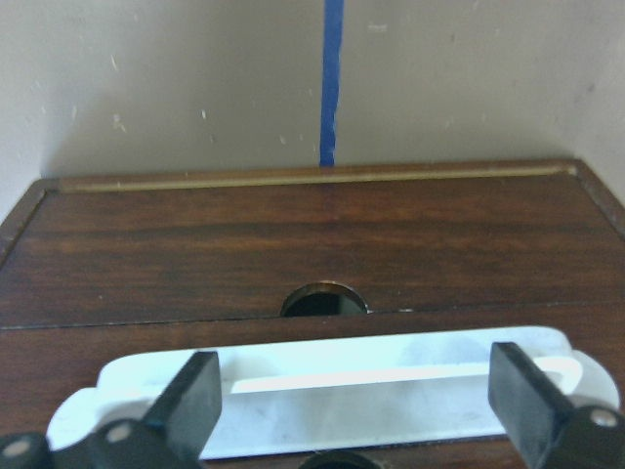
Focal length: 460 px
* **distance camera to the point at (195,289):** 0.220 meters.
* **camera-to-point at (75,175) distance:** 0.289 meters.
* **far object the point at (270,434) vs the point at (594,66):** The point at (594,66).
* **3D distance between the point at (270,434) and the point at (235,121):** 0.174 meters.
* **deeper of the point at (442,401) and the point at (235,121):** The point at (235,121).
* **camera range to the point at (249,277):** 0.226 meters.
